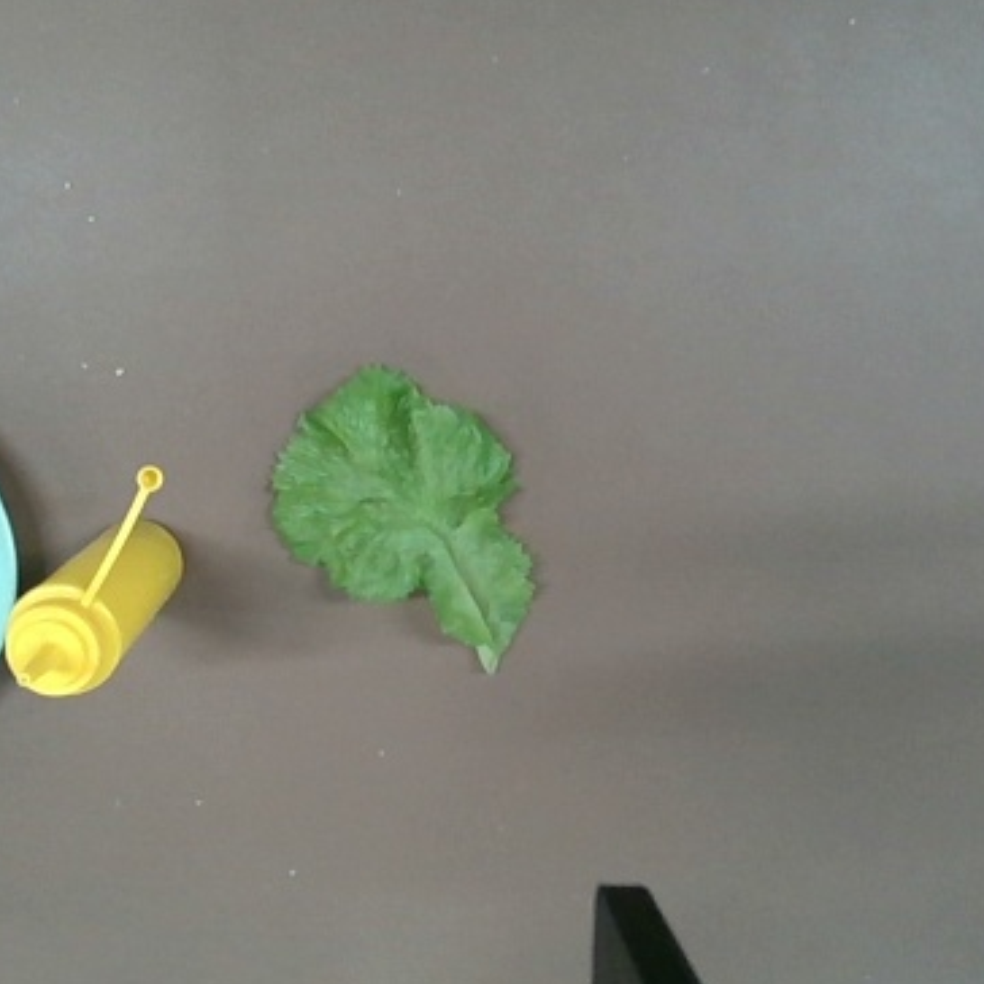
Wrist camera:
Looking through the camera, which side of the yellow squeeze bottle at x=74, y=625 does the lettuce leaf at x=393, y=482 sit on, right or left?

Right.

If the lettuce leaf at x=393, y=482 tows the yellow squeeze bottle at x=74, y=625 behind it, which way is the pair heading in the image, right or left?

Right.

